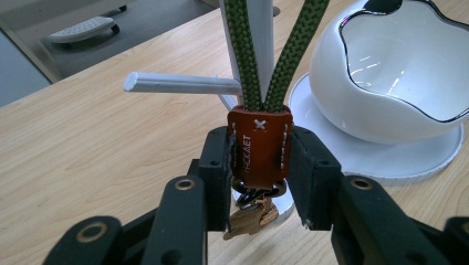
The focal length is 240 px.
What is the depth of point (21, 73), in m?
1.238
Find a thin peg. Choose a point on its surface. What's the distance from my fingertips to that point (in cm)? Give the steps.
Where the fingertips would meet: at (255, 148), depth ≈ 11.4 cm
Thin peg: at (183, 83), depth ≈ 8.9 cm
Ahead = object depth - fingertip depth = 8.9 - 11.4 = -2.5 cm
Right of the fingertips ≈ -2.9 cm
Down from the fingertips ≈ -2.6 cm
Straight-line distance = √(ahead² + right² + down²) = √((-2.5)² + (-2.9)² + (-2.6)²) = 4.6 cm
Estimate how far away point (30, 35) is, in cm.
121.4
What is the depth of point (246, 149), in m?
0.095
